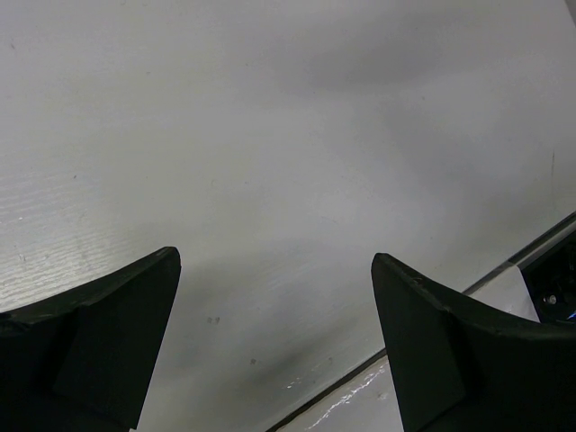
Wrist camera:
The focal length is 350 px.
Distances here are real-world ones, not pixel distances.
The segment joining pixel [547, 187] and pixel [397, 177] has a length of 25 centimetres.
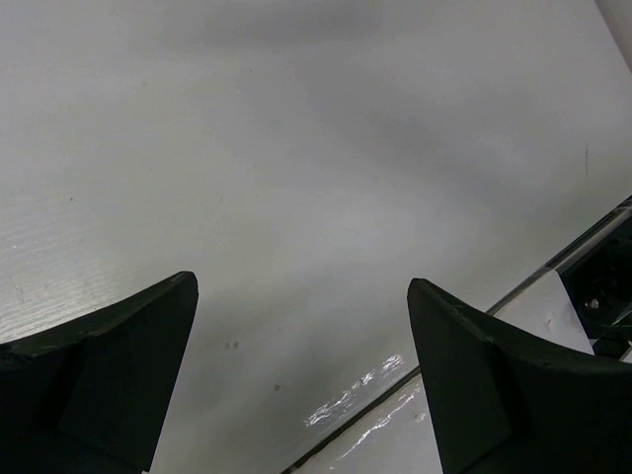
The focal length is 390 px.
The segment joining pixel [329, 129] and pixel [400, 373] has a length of 20 centimetres.
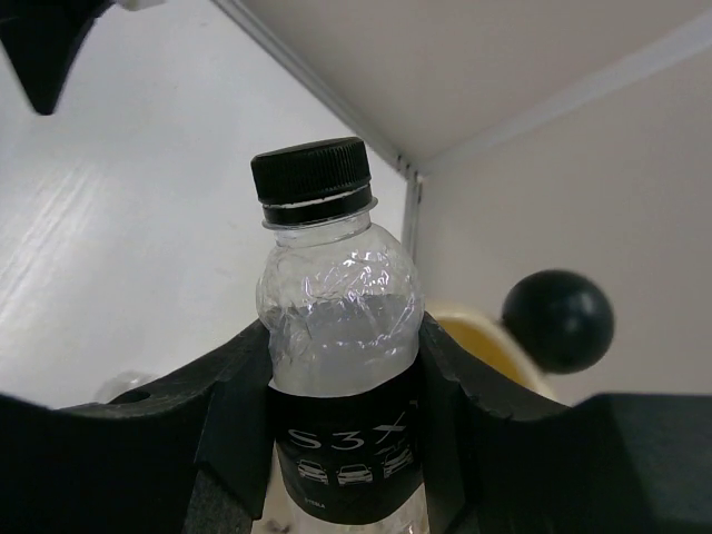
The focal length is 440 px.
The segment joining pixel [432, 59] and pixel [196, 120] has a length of 43 centimetres.
